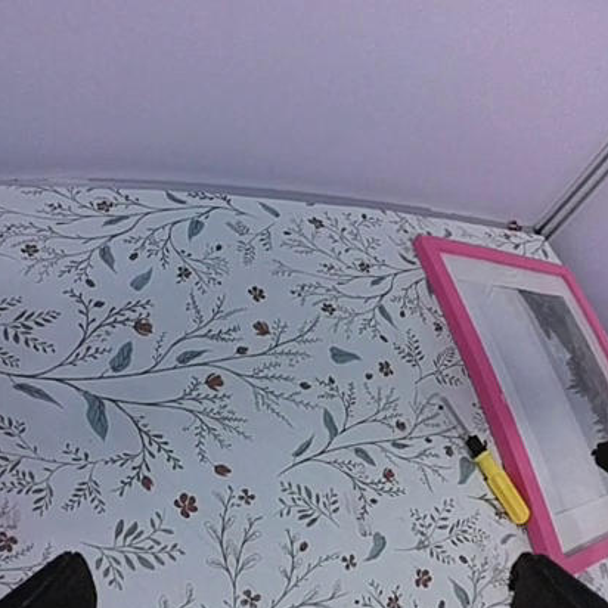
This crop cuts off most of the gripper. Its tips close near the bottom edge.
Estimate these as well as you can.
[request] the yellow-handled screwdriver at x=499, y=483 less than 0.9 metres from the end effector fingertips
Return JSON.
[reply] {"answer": true}
